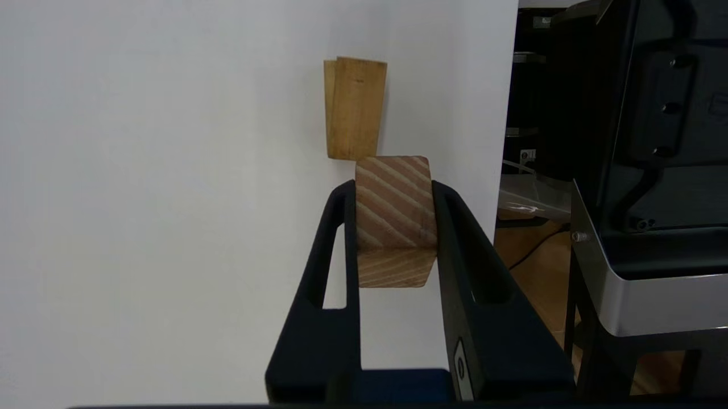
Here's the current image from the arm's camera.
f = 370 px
Judging from the image, the flat rectangular block seen at column 353, row 107 is about 61 mm long.
The span of the flat rectangular block seen at column 353, row 107 from edge to edge is 36 mm.
The camera is separated from the wedge seen at column 394, row 222 by 111 mm.
From the viewpoint of this photo, the flat rectangular block seen at column 353, row 107 is 226 mm away.
Measured point to point, the flat rectangular block seen at column 353, row 107 and the wedge seen at column 394, row 222 are 134 mm apart.
